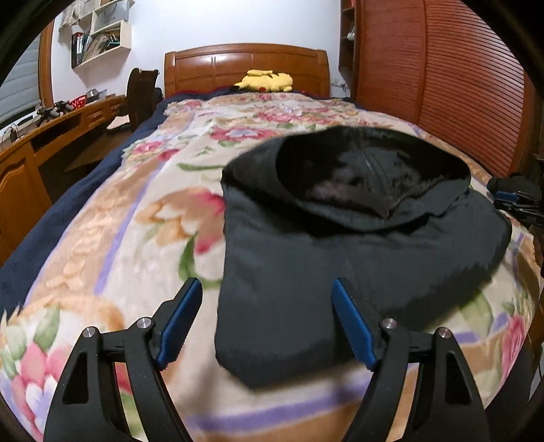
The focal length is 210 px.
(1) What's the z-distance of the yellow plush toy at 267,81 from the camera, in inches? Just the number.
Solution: 50.6
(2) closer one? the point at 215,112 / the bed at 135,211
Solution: bed at 135,211
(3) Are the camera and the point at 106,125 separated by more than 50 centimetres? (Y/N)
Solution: Y
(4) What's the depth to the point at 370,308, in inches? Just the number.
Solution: 3.2
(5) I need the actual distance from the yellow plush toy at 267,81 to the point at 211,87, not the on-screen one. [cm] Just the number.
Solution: 45.2
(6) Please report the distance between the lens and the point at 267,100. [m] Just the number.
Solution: 1.213
